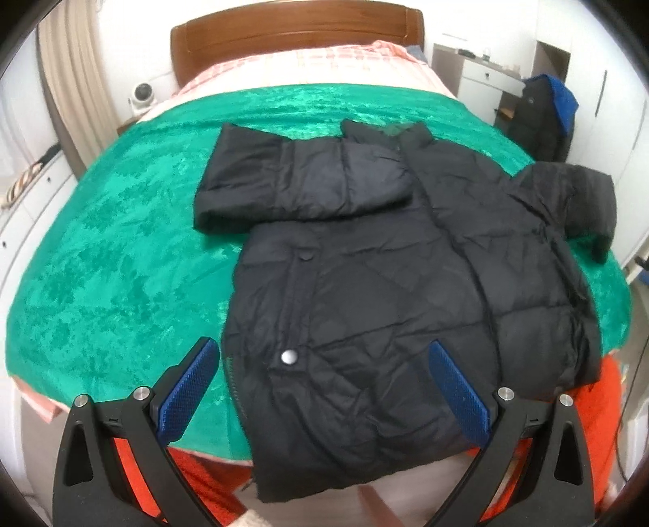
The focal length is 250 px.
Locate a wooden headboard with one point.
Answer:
(295,36)

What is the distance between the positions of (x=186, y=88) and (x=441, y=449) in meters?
2.027

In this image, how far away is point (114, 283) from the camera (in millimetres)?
293

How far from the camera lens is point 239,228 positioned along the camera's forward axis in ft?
1.034

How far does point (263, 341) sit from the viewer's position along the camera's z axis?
0.215m

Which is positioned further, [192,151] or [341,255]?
[192,151]

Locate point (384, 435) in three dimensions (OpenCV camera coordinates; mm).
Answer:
(51, 136, 164)

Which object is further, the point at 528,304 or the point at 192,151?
the point at 192,151

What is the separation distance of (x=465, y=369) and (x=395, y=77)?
5.060 ft

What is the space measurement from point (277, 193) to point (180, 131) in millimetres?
576

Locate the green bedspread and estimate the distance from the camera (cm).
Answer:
[121,251], 32.9 cm

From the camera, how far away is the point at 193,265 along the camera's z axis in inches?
12.07

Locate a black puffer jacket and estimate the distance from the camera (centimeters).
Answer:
(389, 283), 23.5 centimeters

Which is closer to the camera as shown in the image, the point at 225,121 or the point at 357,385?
the point at 357,385

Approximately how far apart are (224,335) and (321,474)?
0.157 m

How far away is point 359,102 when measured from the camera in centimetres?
71.1

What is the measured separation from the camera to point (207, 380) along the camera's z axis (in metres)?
0.095

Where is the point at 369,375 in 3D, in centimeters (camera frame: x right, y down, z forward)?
(3.9, 8.8, 18.7)

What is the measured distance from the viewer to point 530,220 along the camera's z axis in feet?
0.945

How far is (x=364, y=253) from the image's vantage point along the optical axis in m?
0.270
